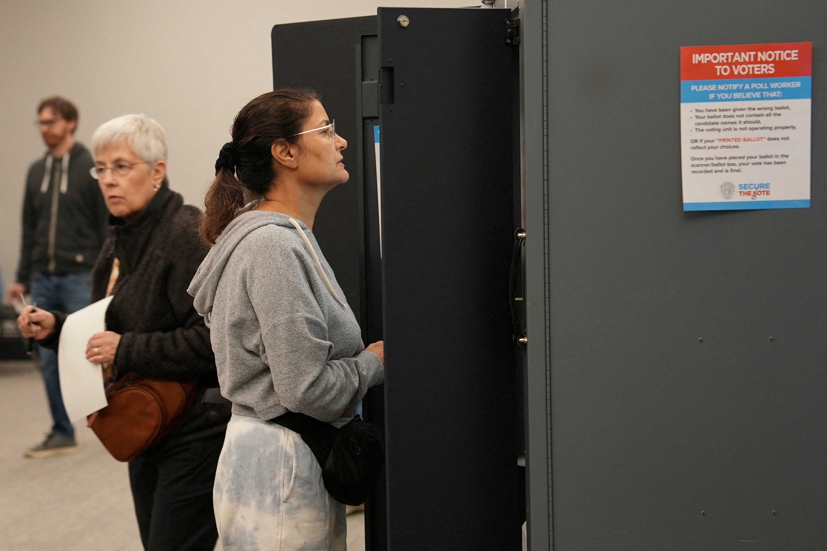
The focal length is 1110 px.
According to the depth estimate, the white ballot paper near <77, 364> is 2.48 m from the camera.
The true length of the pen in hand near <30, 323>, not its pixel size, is 0.15 m.
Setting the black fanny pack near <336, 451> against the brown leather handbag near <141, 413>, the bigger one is the black fanny pack.
